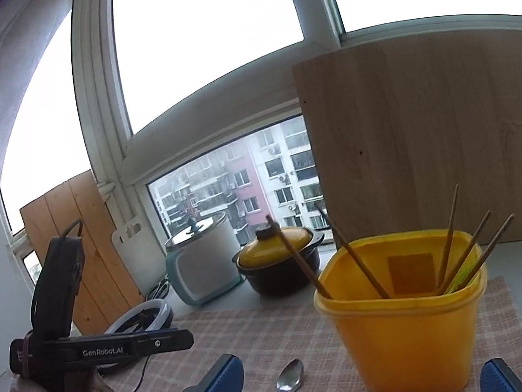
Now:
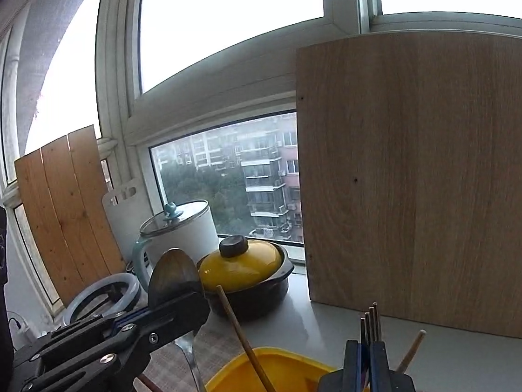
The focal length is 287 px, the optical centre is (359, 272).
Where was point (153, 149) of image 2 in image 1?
[151, 185]
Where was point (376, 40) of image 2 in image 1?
[354, 50]
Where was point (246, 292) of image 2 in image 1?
[290, 261]
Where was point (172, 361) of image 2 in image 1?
[234, 341]
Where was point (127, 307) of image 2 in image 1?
[164, 325]
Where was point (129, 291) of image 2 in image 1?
[161, 312]
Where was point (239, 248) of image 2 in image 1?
[273, 229]
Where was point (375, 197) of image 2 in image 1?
[378, 161]
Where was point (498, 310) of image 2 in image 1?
[490, 222]
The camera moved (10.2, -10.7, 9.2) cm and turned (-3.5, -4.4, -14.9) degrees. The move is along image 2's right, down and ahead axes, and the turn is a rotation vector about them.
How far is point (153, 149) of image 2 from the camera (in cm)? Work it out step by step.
In image 1: (151, 185)
Lens distortion: too large to triangulate
Depth by eye ≈ 62.3 cm
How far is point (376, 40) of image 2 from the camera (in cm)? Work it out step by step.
In image 1: (354, 50)
Lens distortion: too large to triangulate
Depth by eye ≈ 27.5 cm
